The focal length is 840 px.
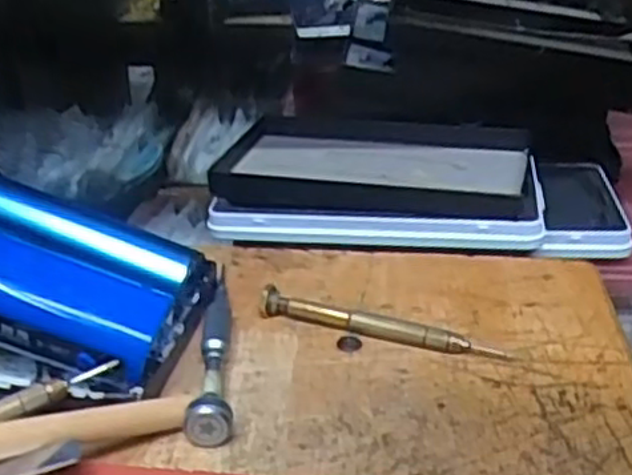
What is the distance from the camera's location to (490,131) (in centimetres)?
50.5

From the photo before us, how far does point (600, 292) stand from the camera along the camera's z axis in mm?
390

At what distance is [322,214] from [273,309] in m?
0.091

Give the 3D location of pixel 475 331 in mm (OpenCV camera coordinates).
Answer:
(69, 41, 363)

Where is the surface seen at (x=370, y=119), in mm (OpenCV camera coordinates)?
(34, -73, 523)

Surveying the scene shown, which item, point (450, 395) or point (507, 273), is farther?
point (507, 273)

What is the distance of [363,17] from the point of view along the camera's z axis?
25.49 inches

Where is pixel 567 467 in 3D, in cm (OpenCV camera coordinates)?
(8.7, 8.0, 29.0)

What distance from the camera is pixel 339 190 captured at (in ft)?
1.469

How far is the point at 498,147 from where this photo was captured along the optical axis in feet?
1.663

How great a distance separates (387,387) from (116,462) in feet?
0.350

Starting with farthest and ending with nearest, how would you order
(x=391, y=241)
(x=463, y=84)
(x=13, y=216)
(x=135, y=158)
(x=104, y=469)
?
(x=135, y=158), (x=463, y=84), (x=391, y=241), (x=13, y=216), (x=104, y=469)

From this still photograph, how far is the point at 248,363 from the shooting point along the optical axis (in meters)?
0.347

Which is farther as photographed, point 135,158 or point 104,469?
point 135,158

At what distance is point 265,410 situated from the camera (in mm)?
320

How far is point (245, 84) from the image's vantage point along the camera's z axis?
81.9 cm

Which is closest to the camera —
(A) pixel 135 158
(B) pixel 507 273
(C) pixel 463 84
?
(B) pixel 507 273

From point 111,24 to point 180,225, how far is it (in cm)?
27.7

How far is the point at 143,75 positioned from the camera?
0.856 metres

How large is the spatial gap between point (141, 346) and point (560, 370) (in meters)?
0.166

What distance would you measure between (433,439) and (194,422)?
0.086 metres

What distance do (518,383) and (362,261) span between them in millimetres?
113

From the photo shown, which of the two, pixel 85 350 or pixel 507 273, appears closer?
pixel 85 350
